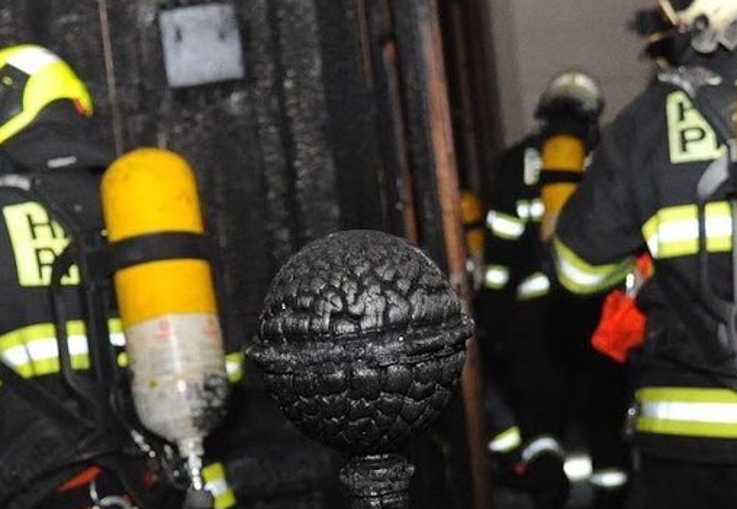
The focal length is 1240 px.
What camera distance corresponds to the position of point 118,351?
9.17ft

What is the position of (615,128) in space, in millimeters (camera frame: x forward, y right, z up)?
(2920, 570, 290)

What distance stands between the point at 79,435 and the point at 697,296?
1408 millimetres

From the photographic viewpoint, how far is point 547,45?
8903 millimetres

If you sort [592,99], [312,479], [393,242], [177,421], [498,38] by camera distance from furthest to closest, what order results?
[498,38]
[592,99]
[312,479]
[177,421]
[393,242]

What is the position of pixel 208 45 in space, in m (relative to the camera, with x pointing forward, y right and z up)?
(4.32, -0.56, 0.72)

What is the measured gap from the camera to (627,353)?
3020 millimetres

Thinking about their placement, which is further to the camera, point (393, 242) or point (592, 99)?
point (592, 99)

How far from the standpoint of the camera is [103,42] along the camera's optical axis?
4.30m

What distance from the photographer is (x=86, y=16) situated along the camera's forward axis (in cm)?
429

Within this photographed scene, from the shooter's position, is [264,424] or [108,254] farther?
[264,424]

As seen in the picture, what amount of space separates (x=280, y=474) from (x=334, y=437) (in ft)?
10.7

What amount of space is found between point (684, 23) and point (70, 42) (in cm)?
221

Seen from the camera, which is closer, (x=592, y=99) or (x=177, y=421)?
(x=177, y=421)

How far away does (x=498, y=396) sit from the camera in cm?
701

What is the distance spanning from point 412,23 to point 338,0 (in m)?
0.57

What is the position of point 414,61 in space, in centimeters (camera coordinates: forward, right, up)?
(391, 14, 60)

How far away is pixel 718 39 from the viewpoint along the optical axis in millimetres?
2890

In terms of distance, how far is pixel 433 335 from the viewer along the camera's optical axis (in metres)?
1.15

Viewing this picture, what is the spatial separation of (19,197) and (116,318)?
344 mm

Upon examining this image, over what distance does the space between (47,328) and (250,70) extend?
6.09 feet

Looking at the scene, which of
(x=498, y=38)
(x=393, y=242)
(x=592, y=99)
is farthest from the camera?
(x=498, y=38)

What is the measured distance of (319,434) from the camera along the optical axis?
3.76ft
